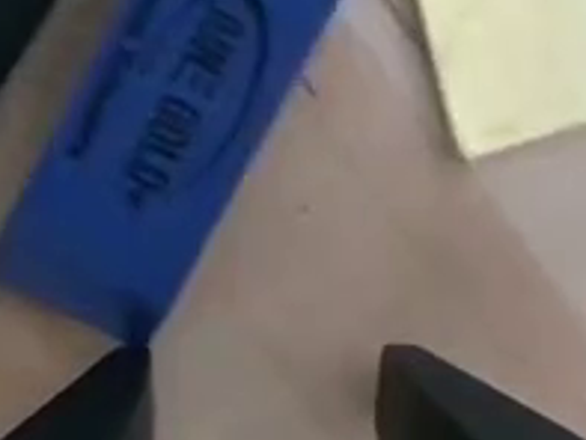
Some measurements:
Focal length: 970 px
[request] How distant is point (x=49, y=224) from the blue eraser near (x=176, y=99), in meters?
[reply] 0.018 meters
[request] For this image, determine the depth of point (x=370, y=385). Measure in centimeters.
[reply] 10.4 centimeters
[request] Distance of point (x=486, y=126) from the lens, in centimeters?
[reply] 10.3 centimeters
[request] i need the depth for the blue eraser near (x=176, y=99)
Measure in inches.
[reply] 3.7 inches
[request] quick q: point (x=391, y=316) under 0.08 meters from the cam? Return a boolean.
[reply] false
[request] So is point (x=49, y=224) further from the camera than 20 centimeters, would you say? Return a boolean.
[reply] false
